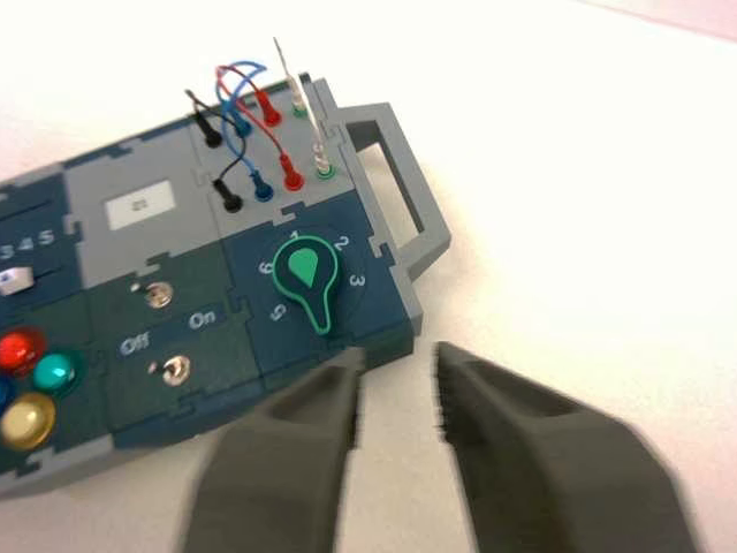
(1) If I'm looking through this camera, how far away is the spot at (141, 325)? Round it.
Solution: 13 in
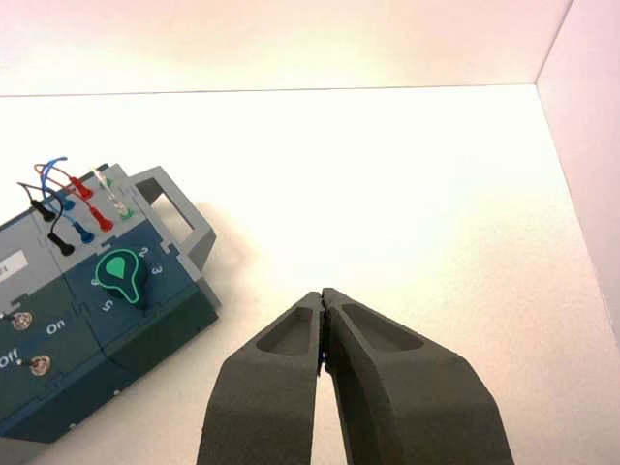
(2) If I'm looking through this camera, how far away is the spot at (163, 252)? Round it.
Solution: 16 in
